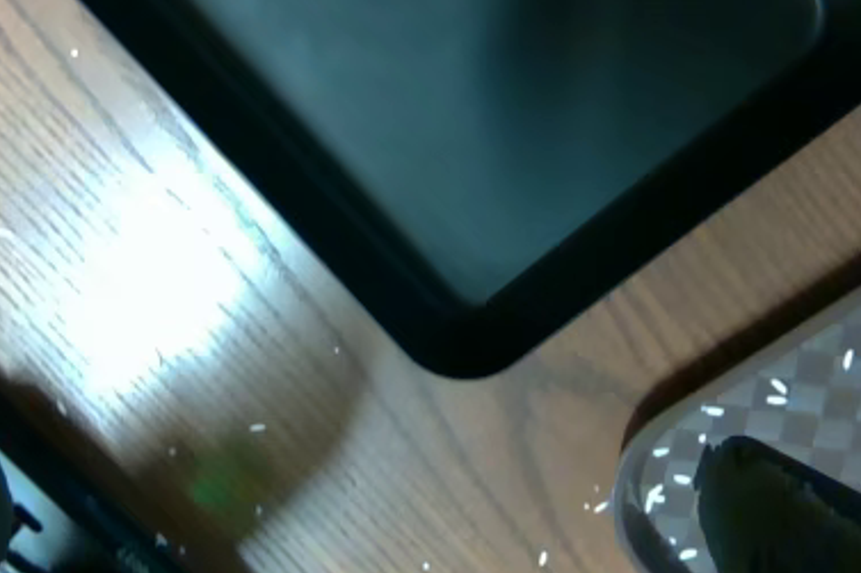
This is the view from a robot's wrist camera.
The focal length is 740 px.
Along the approach axis only, how far from the fingertips to the black tray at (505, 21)?
Answer: roughly 18.7 cm
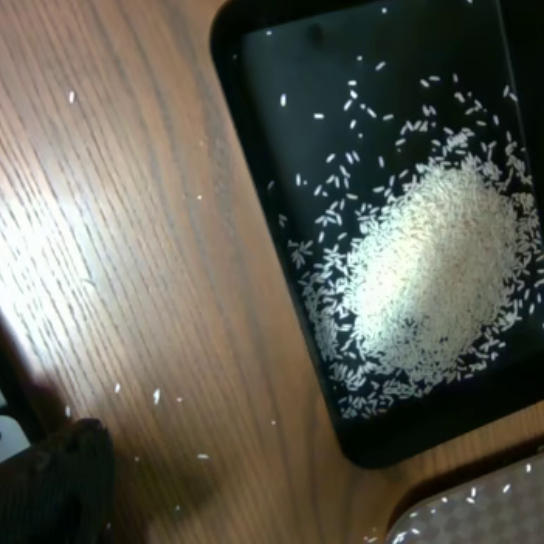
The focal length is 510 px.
Along the approach axis only, how far from the fingertips to the black tray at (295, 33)?
Answer: roughly 23.5 cm
